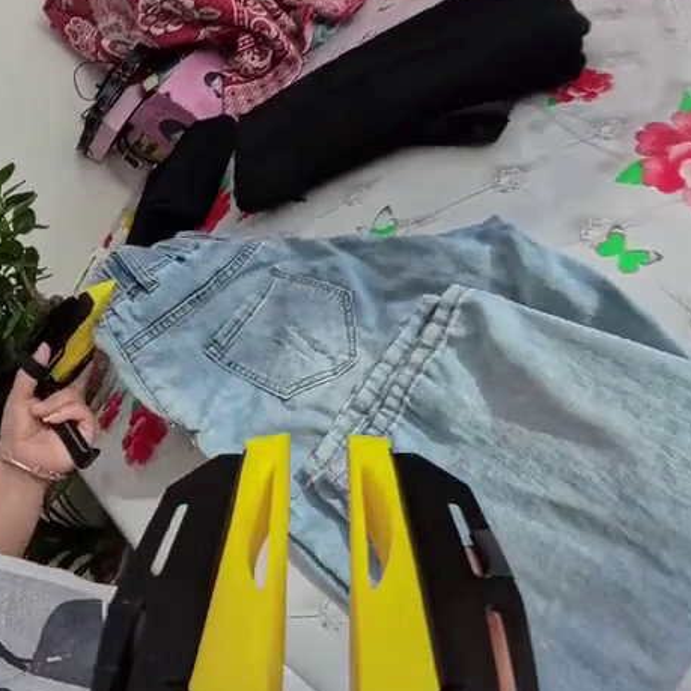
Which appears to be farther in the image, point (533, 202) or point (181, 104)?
point (181, 104)

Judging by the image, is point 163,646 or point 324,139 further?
point 324,139

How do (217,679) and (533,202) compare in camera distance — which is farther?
(533,202)

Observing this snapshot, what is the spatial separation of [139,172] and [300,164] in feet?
3.219

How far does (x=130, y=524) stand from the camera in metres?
0.630

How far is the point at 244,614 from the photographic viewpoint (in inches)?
2.40

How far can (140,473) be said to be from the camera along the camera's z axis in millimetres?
677

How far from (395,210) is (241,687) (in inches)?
22.71

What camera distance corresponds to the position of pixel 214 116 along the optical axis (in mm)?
1055

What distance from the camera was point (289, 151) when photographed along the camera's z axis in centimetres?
67.8

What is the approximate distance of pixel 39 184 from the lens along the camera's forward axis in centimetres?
116.3

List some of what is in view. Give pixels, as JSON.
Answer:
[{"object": "jeans", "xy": [471, 405]}]

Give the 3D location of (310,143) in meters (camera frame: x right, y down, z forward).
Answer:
(-0.048, -0.326, 0.657)

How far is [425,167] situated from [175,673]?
62.2 centimetres

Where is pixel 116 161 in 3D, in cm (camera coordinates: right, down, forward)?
(-76.1, -68.1, 130.6)

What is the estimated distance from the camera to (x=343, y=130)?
0.623 m

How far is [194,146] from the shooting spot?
0.980 m

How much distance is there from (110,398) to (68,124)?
1030 millimetres
